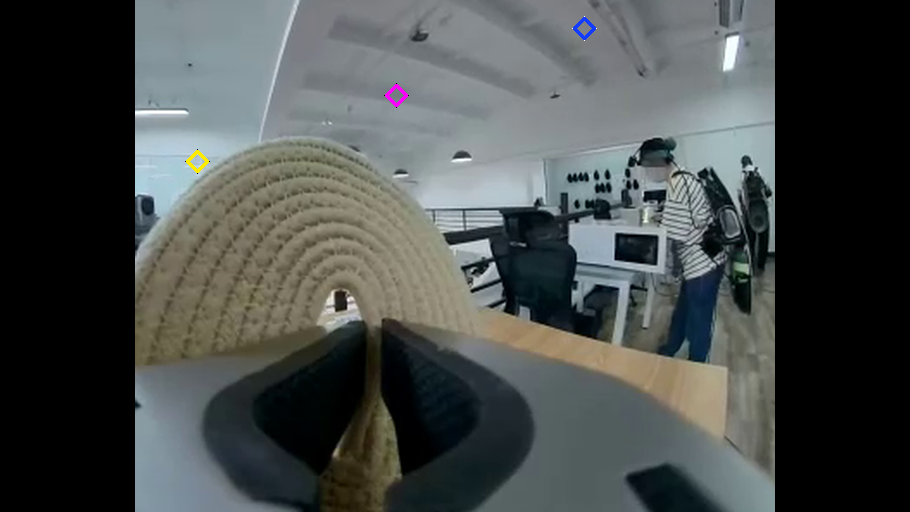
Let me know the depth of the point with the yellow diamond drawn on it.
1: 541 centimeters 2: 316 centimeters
2

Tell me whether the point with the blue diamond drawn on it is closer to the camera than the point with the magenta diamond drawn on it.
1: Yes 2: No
1

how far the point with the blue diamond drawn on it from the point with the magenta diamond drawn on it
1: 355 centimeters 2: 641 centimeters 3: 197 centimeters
1

